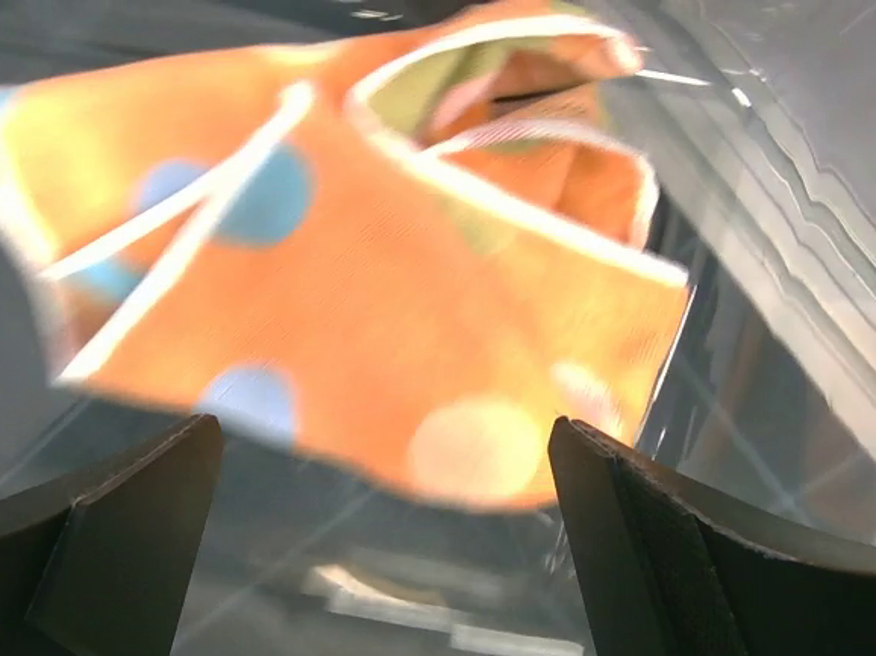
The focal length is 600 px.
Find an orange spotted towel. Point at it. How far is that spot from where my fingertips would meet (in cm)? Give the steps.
Where the fingertips would meet: at (382, 434), depth ≈ 14.9 cm
Orange spotted towel: at (358, 249), depth ≈ 19.5 cm
Forward = object depth - fingertip depth = 19.5 - 14.9 = 4.6 cm
Right of the fingertips ≈ -0.9 cm
Down from the fingertips ≈ -5.5 cm
Distance = √(forward² + right² + down²) = √(4.6² + (-0.9)² + (-5.5)²) = 7.2 cm
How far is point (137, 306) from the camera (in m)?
0.216
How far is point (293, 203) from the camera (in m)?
0.194
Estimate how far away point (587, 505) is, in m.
0.127
